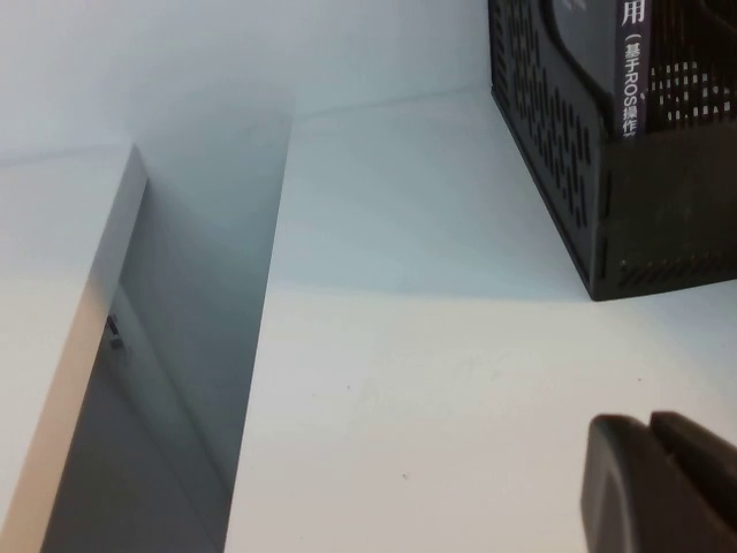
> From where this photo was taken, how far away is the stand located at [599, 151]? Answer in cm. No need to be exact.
32 cm
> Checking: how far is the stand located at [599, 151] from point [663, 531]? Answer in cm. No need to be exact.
27 cm
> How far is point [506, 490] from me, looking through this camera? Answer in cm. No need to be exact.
29 cm
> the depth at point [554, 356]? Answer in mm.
349 mm
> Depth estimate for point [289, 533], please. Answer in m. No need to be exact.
0.29 m
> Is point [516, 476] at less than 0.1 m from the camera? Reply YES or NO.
NO
